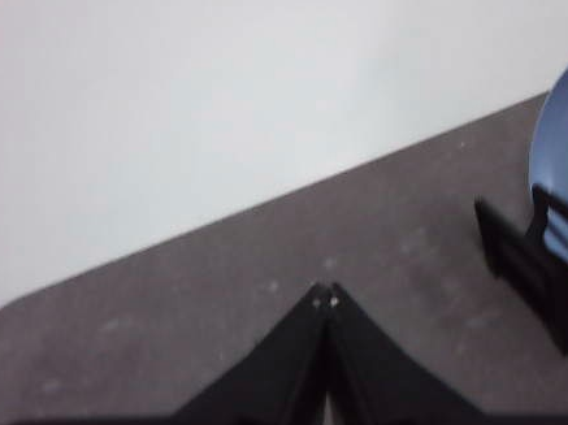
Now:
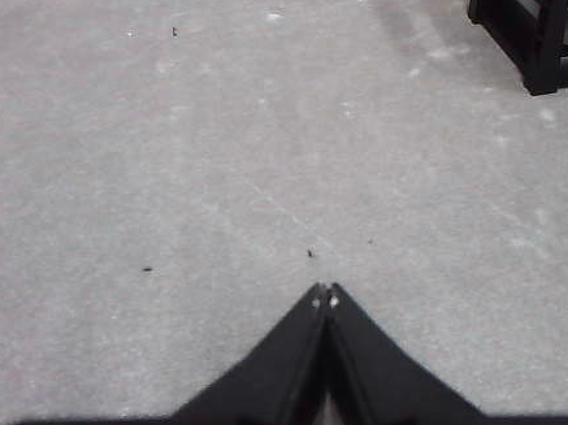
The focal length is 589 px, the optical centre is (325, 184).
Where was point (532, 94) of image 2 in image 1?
[564, 354]
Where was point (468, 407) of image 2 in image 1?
on the gripper
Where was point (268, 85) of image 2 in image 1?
hidden
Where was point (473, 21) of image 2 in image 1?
[495, 274]
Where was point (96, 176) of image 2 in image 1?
out of view
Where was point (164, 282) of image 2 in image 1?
out of view
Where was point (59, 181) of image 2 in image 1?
out of view
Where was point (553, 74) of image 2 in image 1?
out of view
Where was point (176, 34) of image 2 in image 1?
hidden
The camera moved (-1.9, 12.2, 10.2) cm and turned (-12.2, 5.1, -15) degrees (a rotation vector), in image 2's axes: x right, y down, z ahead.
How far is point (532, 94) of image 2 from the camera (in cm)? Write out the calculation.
Match in image 1: (564, 354)
Lens distortion: small
Corrected for the turn = (564, 354) rotated by (12.2, -5.1, 15) degrees = (464, 267)
Disparity in y = 267 - 94 = 173 px
Pixels from centre = 267 - 184 = 83 px
Depth = (focal length * move down - pixels from centre * move ahead) / disparity = (589 * 12.2 - 83 * 10.2) / 173 = (7185.8 - 846.6) / 173 = 6339.2 / 173 = 36.6 cm
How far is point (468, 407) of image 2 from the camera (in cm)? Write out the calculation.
Match in image 1: it moves with the camera, so can't triangulate
Estimated depth ~ 8.1 cm
